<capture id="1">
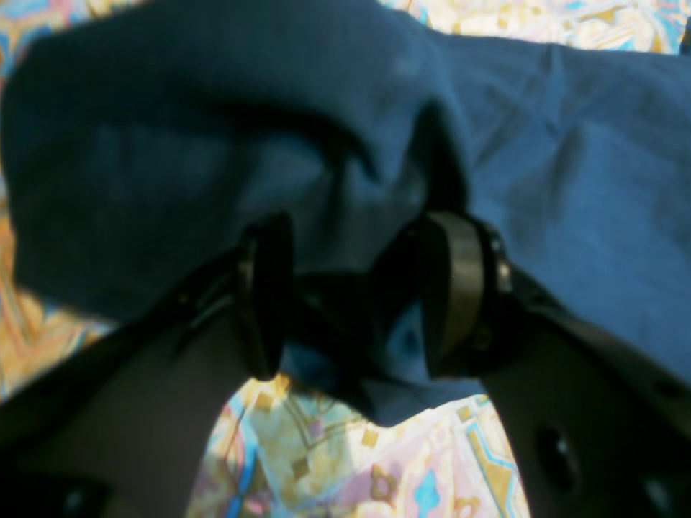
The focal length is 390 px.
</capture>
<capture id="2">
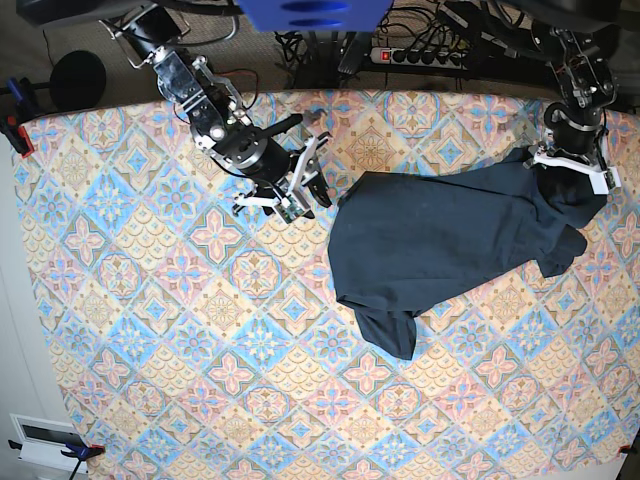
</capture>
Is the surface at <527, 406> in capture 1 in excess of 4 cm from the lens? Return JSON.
{"result": true}
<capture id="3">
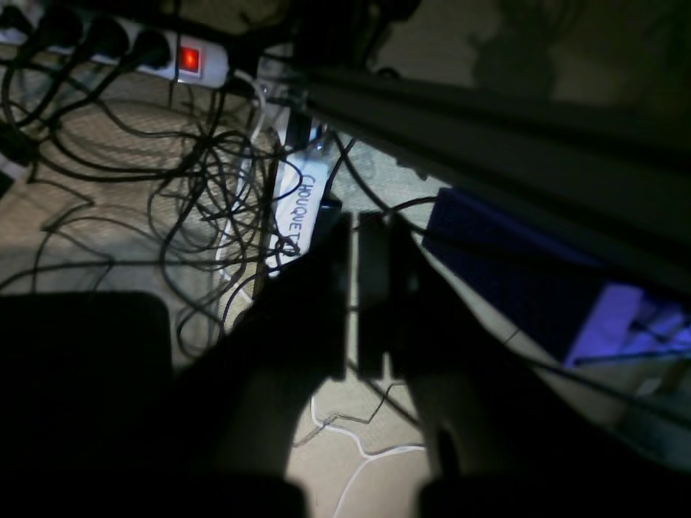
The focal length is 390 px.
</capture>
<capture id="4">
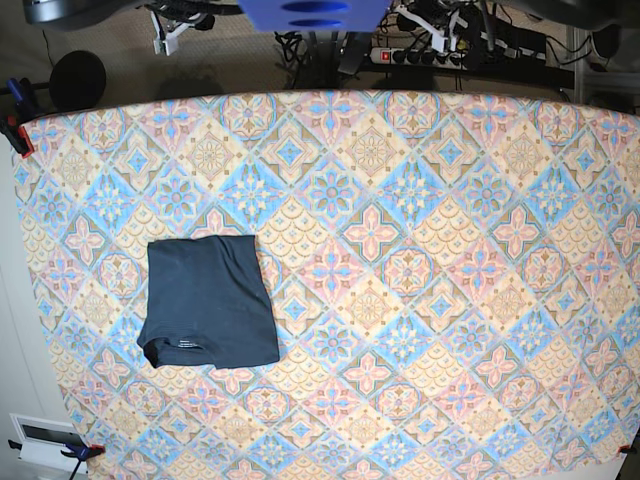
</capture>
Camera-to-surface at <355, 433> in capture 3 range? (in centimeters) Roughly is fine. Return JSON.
{"result_cm": 93}
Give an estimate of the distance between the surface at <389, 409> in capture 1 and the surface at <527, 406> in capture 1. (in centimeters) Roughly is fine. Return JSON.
{"result_cm": 9}
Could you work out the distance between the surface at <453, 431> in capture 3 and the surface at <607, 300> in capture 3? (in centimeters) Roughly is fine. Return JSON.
{"result_cm": 10}
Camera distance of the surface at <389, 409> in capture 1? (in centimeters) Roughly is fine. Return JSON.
{"result_cm": 16}
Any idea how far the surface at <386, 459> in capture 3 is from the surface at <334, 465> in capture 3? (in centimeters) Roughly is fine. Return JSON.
{"result_cm": 14}
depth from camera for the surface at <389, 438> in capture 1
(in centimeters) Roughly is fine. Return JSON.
{"result_cm": 19}
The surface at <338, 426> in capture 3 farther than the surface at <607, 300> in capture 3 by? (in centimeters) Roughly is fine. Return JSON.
{"result_cm": 76}
